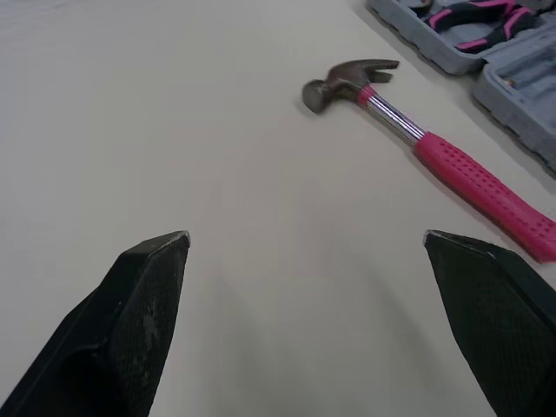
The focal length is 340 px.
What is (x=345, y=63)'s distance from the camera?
0.776 ft

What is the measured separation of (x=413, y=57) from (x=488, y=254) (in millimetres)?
244

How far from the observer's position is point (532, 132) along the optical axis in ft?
0.744

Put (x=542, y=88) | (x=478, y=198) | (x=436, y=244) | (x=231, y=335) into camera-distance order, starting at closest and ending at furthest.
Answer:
(x=436, y=244)
(x=231, y=335)
(x=478, y=198)
(x=542, y=88)

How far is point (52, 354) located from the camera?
56 mm

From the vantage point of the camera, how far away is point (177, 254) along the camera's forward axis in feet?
0.294

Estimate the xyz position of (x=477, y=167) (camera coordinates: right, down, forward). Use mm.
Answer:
(119, -26, 207)

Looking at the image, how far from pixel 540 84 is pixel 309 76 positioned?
0.569ft

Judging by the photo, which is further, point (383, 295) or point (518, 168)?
point (518, 168)

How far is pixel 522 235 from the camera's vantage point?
0.636ft

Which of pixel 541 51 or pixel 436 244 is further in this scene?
pixel 541 51

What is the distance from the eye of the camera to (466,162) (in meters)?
0.208

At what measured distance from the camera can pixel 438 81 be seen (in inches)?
10.21

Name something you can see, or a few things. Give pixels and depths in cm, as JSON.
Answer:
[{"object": "hammer", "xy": [416, 144], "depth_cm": 21.9}]

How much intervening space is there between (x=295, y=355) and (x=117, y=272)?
98 mm

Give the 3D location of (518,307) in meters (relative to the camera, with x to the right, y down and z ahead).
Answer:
(0.044, 0.018, 0.063)

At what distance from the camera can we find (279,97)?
23.3 centimetres
